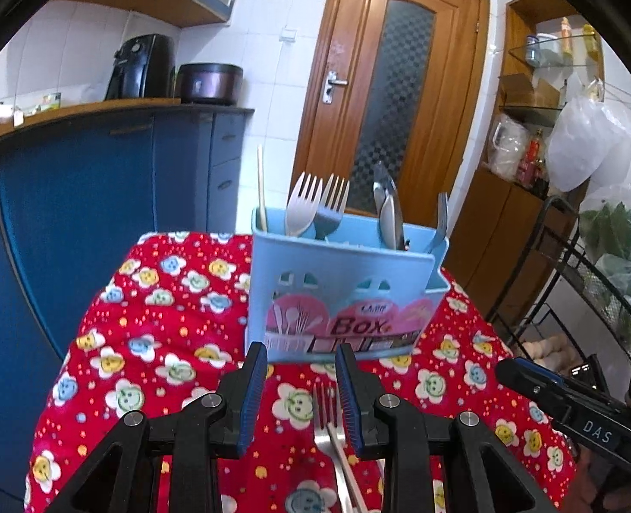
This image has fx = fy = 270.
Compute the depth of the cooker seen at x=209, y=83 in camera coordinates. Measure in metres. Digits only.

0.899

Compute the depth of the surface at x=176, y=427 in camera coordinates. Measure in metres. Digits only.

0.056

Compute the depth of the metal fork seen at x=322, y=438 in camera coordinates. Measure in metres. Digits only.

0.180

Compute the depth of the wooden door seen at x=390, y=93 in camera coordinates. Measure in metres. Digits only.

1.136

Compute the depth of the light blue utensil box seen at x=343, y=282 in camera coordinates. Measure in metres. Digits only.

0.199

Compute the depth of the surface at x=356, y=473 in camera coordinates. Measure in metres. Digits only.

0.154

